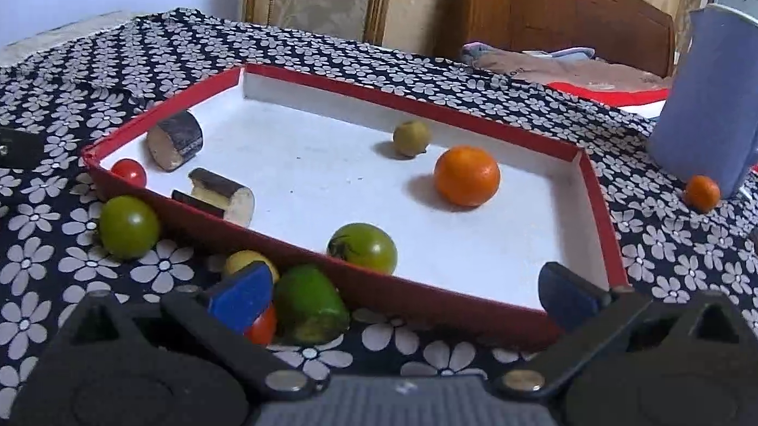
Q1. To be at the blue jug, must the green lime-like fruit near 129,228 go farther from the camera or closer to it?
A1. farther

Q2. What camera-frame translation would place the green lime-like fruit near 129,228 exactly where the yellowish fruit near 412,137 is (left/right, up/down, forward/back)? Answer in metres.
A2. 0.145 right; 0.054 up; 0.140 forward

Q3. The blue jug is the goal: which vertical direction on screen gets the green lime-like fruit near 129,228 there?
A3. up

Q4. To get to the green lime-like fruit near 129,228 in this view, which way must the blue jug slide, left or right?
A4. left

